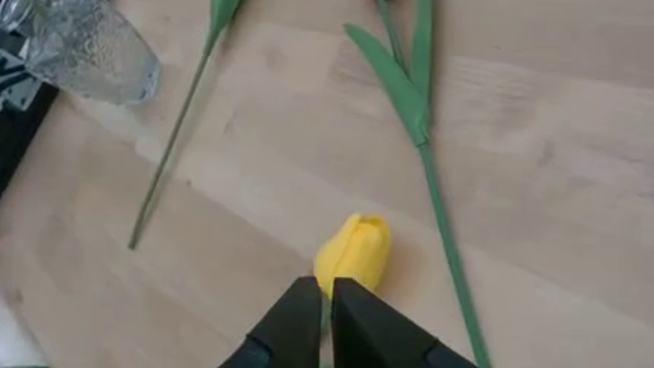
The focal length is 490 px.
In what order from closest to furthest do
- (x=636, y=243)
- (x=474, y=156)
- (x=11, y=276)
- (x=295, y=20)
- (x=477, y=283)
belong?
1. (x=636, y=243)
2. (x=477, y=283)
3. (x=474, y=156)
4. (x=295, y=20)
5. (x=11, y=276)

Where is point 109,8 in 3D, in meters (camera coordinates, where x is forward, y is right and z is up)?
(0.394, -0.179, 0.145)

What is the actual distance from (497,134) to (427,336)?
199mm

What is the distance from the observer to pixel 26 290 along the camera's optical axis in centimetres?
44.1

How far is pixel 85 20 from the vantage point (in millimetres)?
376

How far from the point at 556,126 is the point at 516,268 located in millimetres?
71

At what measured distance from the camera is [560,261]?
0.720ft

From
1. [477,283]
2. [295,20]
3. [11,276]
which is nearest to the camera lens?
[477,283]

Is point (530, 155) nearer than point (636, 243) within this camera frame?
No

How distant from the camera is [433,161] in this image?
0.27 meters

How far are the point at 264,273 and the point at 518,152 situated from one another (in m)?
0.16

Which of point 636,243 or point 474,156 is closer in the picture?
point 636,243

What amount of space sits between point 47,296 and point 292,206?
0.897 feet

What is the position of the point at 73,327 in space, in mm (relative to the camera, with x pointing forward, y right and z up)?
(381, -211, -119)

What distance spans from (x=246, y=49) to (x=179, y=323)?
216 millimetres

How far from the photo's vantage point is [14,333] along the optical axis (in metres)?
0.43

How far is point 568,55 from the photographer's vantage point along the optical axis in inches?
9.94

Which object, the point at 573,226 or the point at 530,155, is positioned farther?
the point at 530,155

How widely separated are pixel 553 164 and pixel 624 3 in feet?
0.28

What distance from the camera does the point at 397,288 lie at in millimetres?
252

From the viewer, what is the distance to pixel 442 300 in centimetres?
23.8

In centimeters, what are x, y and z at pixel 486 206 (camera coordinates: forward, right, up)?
(24.5, 7.7, -1.1)

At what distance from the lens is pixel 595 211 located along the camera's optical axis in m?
0.22
